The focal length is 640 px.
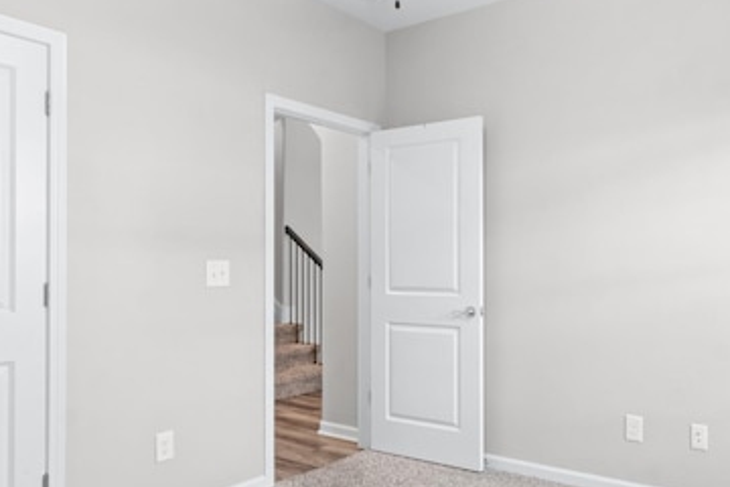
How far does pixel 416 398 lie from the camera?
151 inches

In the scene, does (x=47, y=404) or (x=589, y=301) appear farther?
(x=589, y=301)

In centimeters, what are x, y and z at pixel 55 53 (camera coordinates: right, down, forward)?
(-117, -72, 268)

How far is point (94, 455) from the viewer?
8.99ft

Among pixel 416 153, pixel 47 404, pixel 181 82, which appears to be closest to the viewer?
pixel 47 404

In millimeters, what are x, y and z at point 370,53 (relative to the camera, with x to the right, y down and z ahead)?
(52, -1197, 4164)

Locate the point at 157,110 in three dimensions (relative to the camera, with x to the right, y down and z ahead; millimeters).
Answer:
(-899, -580, 3004)

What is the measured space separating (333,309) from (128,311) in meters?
1.88

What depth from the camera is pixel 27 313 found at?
101 inches

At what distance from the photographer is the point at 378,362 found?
4.03 m

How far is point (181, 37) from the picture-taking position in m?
3.11

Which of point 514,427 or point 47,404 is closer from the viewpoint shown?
point 47,404

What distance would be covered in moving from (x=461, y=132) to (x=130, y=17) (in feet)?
5.71

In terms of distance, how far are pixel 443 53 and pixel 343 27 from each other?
0.62 meters

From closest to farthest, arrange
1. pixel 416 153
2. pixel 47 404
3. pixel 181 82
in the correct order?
pixel 47 404, pixel 181 82, pixel 416 153

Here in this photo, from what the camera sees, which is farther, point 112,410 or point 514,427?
point 514,427

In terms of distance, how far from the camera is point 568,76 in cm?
339

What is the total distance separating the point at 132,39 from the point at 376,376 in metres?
2.29

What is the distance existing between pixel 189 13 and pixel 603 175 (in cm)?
216

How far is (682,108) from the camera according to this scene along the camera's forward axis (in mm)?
2979

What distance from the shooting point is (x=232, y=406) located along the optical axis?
327 cm

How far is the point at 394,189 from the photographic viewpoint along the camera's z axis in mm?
3988

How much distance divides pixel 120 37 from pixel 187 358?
1425mm
